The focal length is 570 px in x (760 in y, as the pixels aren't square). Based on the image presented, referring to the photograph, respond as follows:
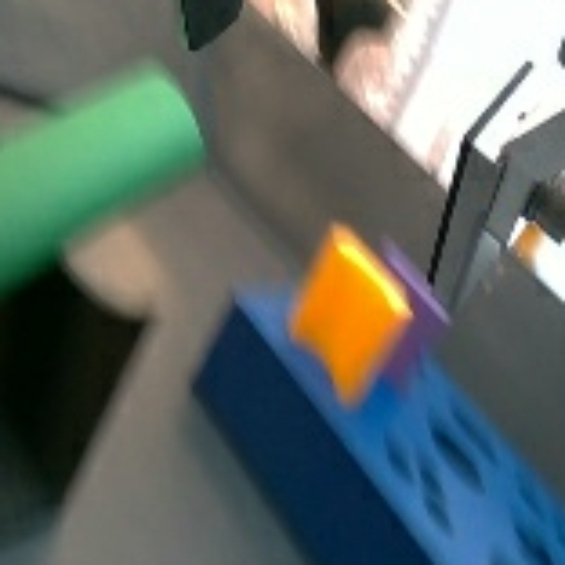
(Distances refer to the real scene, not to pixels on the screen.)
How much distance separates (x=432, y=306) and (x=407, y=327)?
0.066 ft

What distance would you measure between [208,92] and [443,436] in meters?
0.44

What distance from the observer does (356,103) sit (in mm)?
626

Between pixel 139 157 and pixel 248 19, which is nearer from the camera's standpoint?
pixel 139 157

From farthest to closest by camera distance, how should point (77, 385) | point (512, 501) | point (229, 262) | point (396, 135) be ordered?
1. point (396, 135)
2. point (229, 262)
3. point (512, 501)
4. point (77, 385)

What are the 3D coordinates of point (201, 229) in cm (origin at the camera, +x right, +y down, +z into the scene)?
(-7.3, -3.6, 51.1)

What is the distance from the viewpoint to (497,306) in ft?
1.83

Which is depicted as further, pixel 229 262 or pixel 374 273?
pixel 229 262

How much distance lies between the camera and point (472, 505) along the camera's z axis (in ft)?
1.09

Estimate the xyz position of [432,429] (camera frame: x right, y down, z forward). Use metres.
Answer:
(0.103, 0.075, 0.390)

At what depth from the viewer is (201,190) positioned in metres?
0.59

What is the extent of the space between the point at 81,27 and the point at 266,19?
9.62 inches

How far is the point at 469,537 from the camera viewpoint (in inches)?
11.75

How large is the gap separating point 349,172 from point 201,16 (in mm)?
481

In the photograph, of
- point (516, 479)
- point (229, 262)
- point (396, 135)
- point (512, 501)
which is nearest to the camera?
point (512, 501)

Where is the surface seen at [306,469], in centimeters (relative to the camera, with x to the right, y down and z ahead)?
(1.2, 7.1, 29.4)

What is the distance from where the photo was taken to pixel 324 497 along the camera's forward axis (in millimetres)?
289

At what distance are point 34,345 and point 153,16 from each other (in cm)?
45.9

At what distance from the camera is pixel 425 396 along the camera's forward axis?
416 mm

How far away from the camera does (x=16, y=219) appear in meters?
0.19

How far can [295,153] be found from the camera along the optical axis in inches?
25.47

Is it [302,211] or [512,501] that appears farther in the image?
[302,211]
